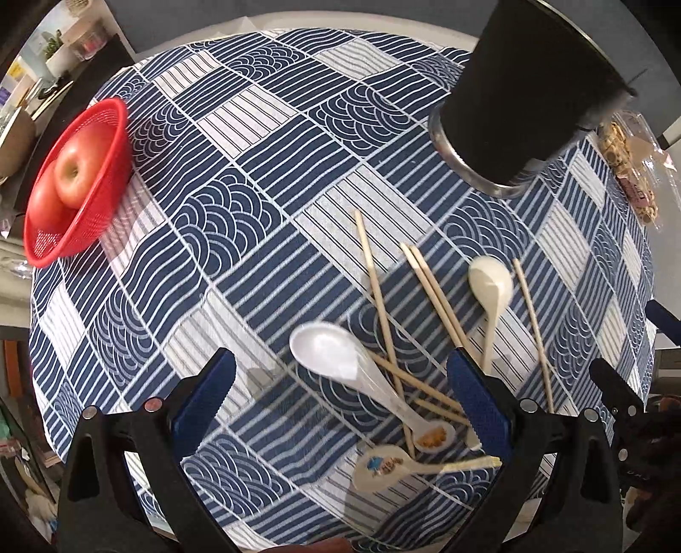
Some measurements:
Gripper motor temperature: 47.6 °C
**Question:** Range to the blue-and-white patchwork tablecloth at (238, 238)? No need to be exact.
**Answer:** about 178 mm

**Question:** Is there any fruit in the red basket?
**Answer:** Yes, there is.

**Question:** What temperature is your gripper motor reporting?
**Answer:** My gripper motor is reporting 47.6 °C.

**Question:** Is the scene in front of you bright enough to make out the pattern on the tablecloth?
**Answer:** Yes, the scene is well lit and the tablecloth's pattern is easy to make out.

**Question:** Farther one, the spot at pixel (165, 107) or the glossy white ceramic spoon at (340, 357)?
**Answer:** the spot at pixel (165, 107)

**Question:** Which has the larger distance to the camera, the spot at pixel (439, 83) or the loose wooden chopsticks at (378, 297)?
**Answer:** the spot at pixel (439, 83)

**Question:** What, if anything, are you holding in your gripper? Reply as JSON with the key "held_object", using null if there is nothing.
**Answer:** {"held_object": null}

